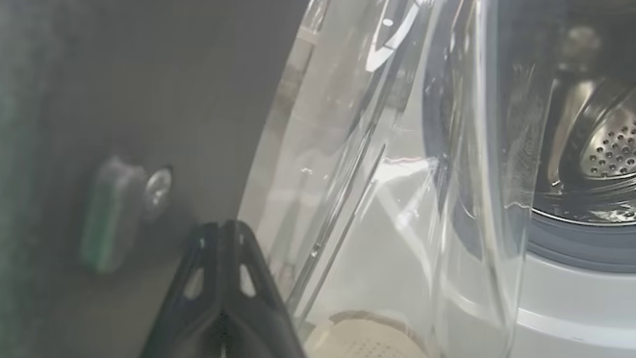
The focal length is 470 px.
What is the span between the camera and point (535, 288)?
1.764 ft

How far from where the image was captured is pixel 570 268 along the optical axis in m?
0.52

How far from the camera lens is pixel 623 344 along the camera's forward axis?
0.52m

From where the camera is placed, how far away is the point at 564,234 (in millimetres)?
519
